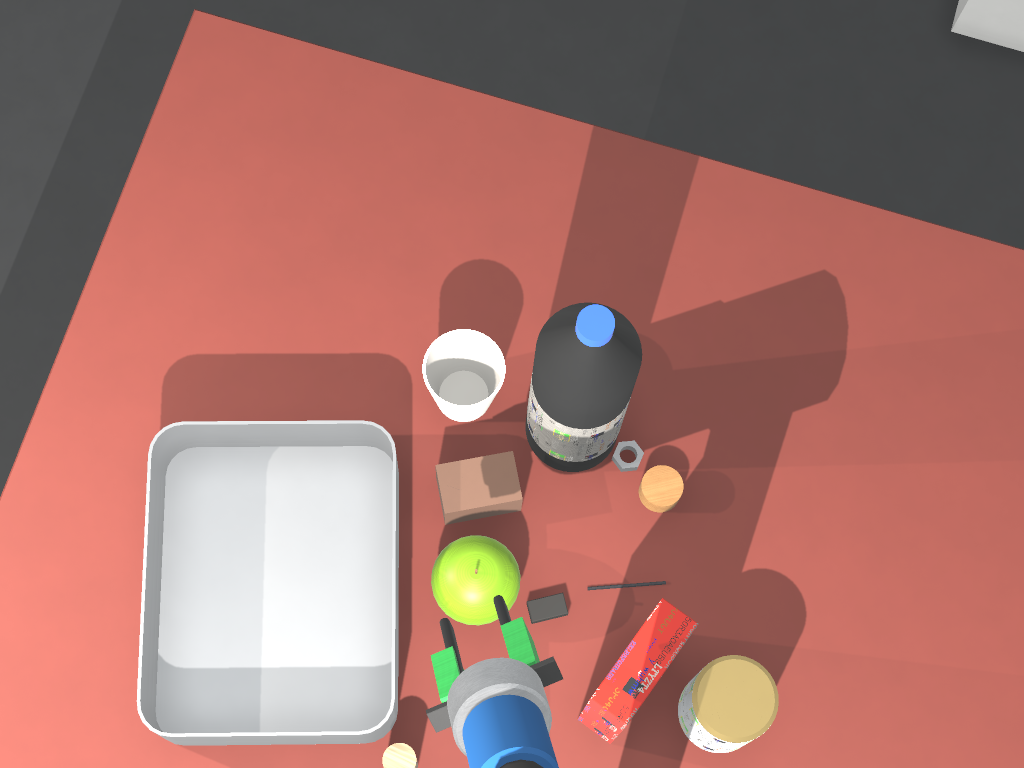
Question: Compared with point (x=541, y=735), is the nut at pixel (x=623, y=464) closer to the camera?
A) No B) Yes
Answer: A

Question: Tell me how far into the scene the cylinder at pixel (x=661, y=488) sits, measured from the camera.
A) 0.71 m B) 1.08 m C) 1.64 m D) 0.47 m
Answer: C

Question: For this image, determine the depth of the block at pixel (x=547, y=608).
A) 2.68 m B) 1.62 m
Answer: B

